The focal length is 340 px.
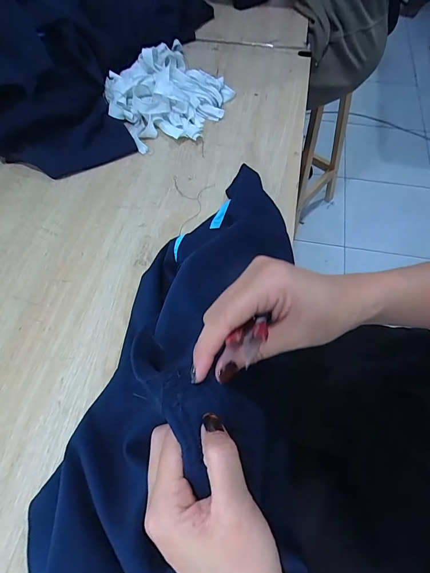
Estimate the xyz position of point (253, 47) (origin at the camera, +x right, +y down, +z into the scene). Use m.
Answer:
(0.076, -0.470, 0.667)

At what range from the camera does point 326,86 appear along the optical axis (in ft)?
2.594

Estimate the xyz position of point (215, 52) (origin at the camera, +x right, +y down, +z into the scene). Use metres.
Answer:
(0.002, -0.451, 0.656)

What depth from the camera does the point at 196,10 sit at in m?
0.672

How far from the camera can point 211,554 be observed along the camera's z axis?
0.176 metres

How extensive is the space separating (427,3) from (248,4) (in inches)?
79.52

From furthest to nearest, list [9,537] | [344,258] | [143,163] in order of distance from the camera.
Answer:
[344,258]
[143,163]
[9,537]

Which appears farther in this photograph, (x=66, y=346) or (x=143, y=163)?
(x=143, y=163)

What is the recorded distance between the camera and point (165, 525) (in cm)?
18.6

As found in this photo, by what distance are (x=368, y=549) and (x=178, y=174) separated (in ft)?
1.666

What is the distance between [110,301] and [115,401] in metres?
0.129

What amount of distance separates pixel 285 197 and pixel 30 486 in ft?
1.534

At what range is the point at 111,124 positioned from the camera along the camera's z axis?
0.551m

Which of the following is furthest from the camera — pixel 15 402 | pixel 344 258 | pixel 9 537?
pixel 344 258

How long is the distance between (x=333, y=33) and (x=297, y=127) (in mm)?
320

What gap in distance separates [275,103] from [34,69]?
1.230ft

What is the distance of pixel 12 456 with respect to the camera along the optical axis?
34.0cm

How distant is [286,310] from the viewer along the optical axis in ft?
0.727

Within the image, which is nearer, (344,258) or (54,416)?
(54,416)

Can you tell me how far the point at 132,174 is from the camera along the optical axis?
20.45 inches

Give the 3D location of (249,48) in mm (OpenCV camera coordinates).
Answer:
(67, -466, 666)

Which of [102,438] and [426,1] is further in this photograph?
[426,1]

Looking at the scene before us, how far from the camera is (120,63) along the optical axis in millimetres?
573
